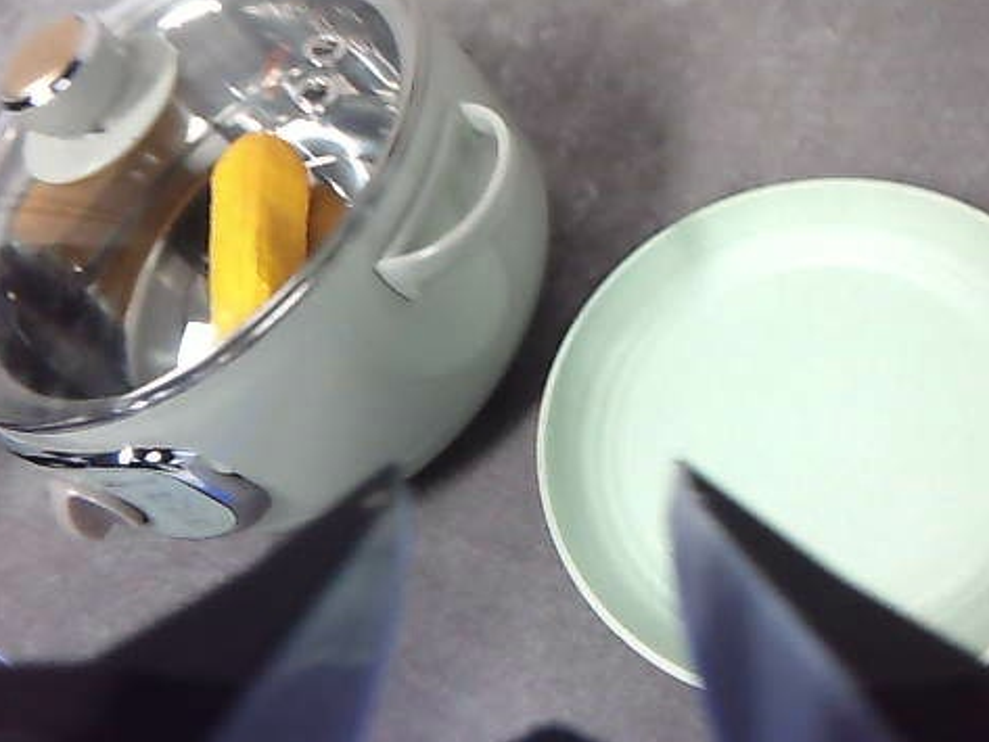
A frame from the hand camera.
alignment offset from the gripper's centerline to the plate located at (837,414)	Right: 4 inches, down: 4 inches
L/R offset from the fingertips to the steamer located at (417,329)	Left: 2 inches
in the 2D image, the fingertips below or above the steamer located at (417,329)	Below
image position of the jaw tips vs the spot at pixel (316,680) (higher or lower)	Higher
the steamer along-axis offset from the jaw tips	8 inches
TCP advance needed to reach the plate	8 inches
